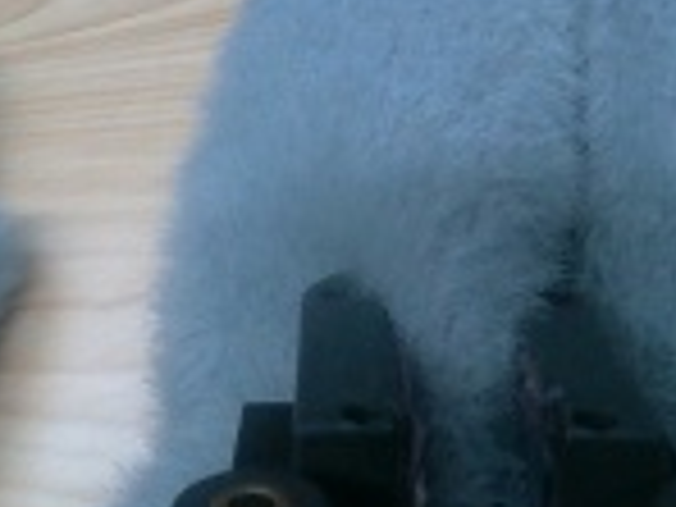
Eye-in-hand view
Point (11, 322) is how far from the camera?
21.4 centimetres

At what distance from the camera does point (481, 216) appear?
10.4 centimetres

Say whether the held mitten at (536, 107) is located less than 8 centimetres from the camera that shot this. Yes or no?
no

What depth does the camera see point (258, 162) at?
12.6 centimetres

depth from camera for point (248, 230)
12.3 centimetres

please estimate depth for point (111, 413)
19.6 centimetres

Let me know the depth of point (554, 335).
9.1 centimetres

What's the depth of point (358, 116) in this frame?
12.0 centimetres

